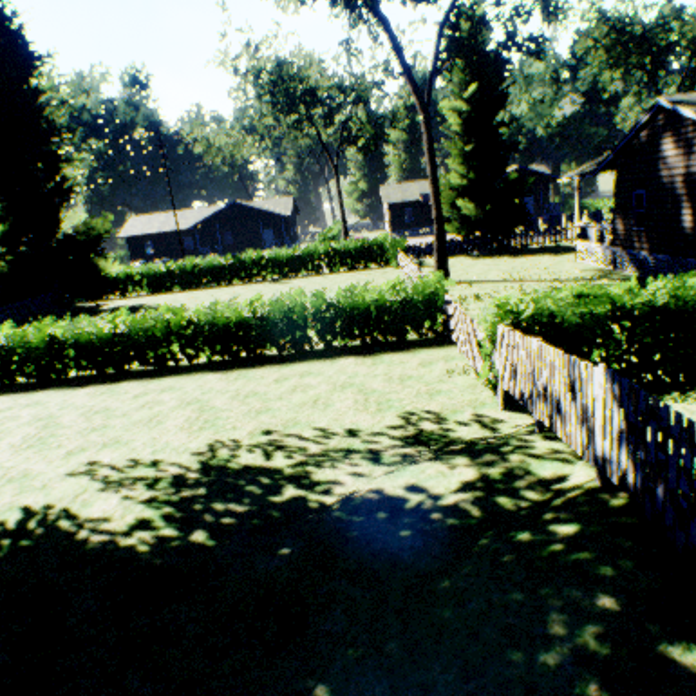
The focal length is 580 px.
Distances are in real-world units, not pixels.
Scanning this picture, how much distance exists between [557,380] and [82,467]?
9.08 metres

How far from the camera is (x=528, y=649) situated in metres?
4.26

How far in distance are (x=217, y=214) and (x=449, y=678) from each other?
2640 inches

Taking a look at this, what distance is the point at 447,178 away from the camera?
43.1m

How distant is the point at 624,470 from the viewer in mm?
5956

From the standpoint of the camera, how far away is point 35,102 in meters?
34.0

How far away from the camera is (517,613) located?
15.4ft

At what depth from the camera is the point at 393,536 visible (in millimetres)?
6786

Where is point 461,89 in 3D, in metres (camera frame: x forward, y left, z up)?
(40.73, -7.63, 17.18)

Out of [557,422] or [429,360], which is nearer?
[557,422]

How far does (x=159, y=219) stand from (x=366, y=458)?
71.4 meters

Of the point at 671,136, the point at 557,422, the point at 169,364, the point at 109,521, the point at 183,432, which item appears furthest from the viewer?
the point at 671,136

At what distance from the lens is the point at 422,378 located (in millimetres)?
14593

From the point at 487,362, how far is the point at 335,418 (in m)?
3.43

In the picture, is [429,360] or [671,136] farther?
[671,136]

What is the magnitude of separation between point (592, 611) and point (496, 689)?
3.64ft

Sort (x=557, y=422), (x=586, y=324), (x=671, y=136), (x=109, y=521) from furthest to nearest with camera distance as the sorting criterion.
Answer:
(x=671, y=136) > (x=586, y=324) > (x=109, y=521) > (x=557, y=422)

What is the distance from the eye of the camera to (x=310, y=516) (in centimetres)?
824

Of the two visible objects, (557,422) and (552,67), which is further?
(552,67)

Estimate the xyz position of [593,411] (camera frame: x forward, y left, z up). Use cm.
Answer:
(674, -286, -76)

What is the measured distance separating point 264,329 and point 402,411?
7.25 m

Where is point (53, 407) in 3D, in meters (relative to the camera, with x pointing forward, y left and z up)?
(15.97, 8.24, -1.70)

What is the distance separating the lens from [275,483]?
9617 millimetres
